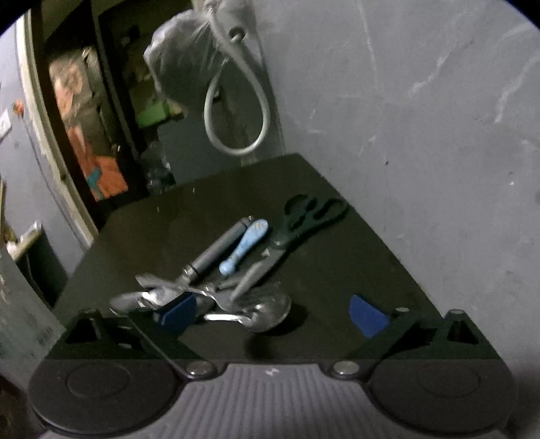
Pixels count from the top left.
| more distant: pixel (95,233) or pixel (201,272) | pixel (95,233) |
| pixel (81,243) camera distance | 851 millimetres |
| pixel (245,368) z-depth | 54 millimetres |
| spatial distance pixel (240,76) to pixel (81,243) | 915 millimetres |
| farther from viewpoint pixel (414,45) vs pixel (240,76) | pixel (240,76) |
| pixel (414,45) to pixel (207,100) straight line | 594 millimetres |
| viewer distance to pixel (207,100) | 570 millimetres |
